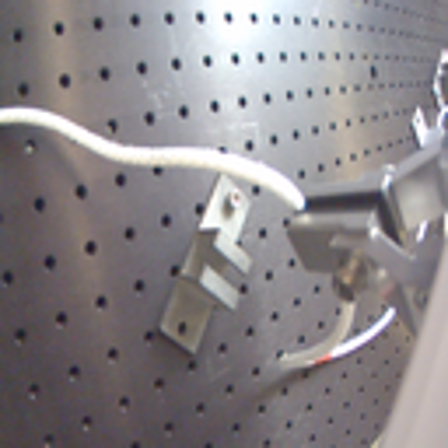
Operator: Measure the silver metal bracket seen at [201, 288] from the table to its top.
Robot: It's 2.8 cm tall.
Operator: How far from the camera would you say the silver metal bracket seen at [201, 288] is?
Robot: 21.9 cm, roughly.
